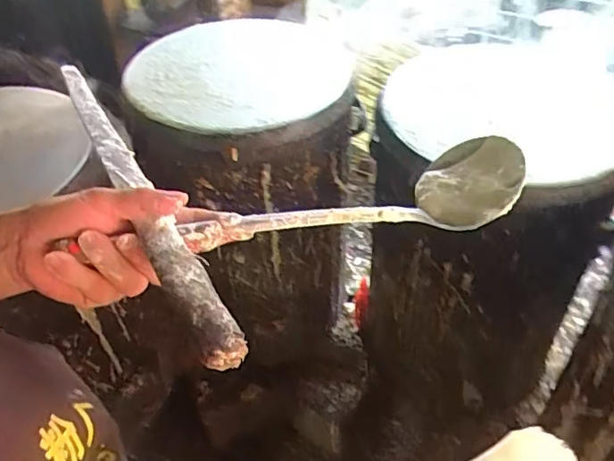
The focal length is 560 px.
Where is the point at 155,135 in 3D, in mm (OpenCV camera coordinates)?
(-227, -143, 847)

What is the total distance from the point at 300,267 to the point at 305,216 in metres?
0.615

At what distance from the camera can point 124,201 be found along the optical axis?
36.9 centimetres

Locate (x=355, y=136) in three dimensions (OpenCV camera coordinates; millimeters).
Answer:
(90, -173, 1037)

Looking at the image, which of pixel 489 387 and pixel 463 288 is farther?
pixel 489 387

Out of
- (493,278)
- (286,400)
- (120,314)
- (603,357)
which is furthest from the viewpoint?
(286,400)

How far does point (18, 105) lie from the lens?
885mm

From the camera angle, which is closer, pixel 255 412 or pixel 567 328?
pixel 255 412

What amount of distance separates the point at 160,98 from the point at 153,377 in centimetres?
55.8

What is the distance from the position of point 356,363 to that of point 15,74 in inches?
35.28

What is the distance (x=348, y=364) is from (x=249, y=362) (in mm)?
232

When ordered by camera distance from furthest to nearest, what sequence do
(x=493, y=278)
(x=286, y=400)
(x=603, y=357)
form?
1. (x=286, y=400)
2. (x=493, y=278)
3. (x=603, y=357)

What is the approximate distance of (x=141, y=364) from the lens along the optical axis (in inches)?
41.66

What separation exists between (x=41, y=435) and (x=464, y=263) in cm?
68.2

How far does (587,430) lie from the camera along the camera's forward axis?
2.394 feet

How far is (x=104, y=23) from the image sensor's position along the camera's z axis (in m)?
1.370

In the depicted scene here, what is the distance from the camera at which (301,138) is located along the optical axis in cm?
84.8

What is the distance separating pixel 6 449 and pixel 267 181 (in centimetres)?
63.4

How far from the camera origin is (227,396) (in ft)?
4.287

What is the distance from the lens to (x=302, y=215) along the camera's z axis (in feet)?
1.367

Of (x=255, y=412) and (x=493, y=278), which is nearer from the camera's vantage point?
(x=493, y=278)

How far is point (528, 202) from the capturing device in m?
0.751

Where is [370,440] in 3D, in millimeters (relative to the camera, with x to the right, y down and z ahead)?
(153, 505, 1354)
